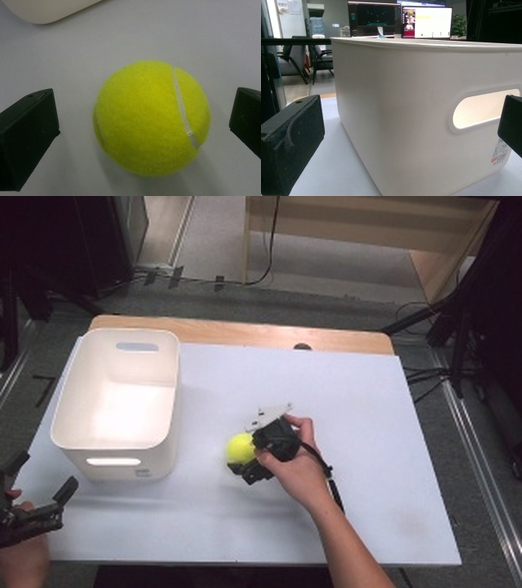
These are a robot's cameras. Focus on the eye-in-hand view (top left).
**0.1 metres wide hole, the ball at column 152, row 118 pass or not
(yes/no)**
Yes.

